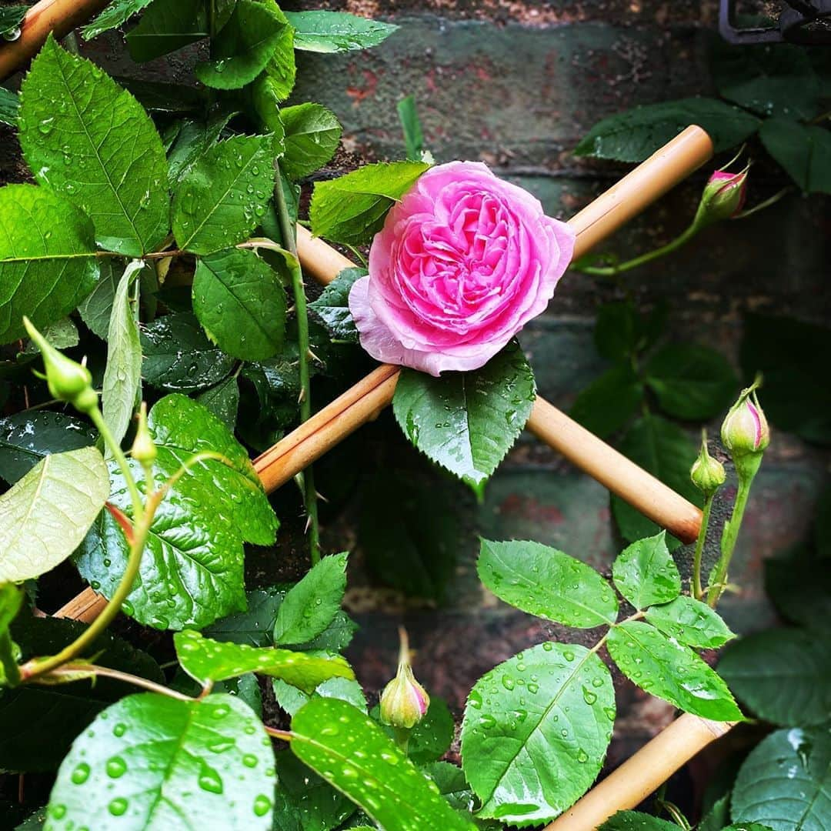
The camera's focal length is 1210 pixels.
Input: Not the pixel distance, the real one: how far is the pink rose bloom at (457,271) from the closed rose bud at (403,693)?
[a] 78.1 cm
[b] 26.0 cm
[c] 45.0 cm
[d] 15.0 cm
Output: d
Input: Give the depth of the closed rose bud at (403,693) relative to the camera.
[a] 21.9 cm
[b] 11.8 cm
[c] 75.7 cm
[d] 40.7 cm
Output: d
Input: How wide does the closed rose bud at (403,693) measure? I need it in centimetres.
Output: 1.6 cm
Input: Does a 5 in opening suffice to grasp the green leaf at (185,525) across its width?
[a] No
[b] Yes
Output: b
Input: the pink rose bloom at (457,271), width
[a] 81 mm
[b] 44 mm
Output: a
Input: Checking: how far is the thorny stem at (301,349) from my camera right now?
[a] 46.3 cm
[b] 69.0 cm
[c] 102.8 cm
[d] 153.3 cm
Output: a
